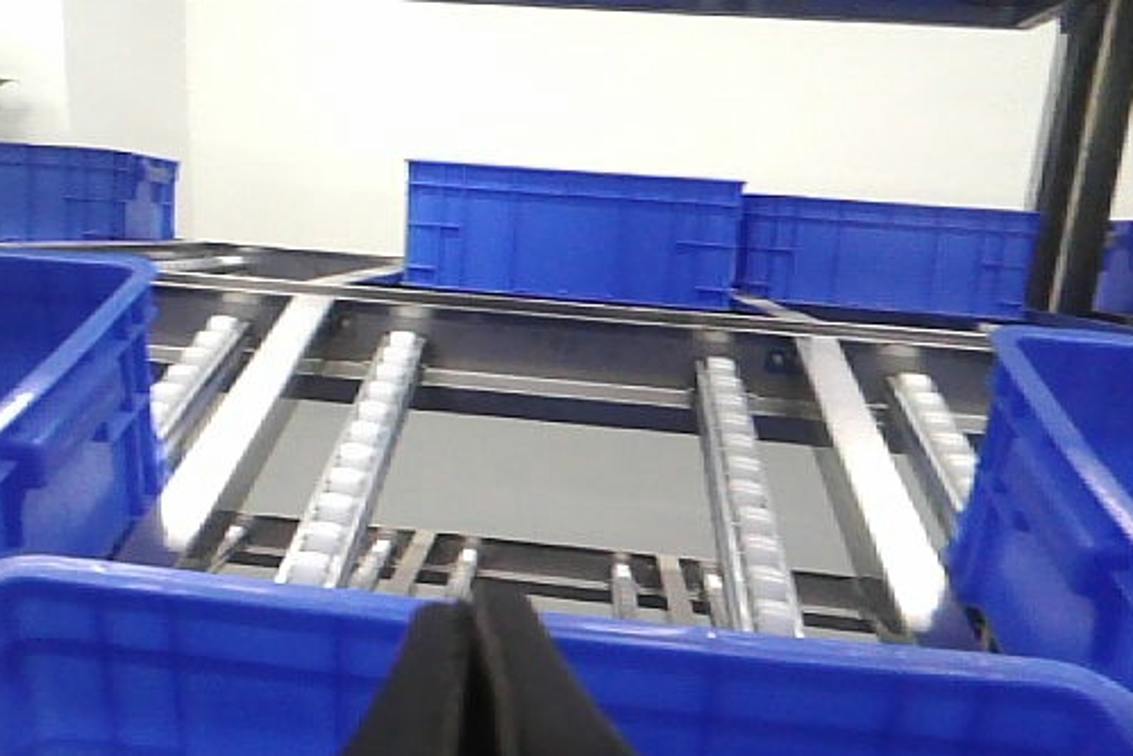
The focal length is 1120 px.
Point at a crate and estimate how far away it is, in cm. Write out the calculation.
Position in the image: (491, 230)
Edges: (410, 225), (736, 245)
Span in the image = sqrt((736 - 410)^2 + (245 - 225)^2) = 327 px
Actual span: about 41.8 cm
Distance from the camera = focal length * actual span / span in the image = 1120 * 41.8 / 327 = 143.2 cm
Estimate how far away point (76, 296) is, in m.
0.746
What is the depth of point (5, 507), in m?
0.555
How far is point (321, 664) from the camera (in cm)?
42.7
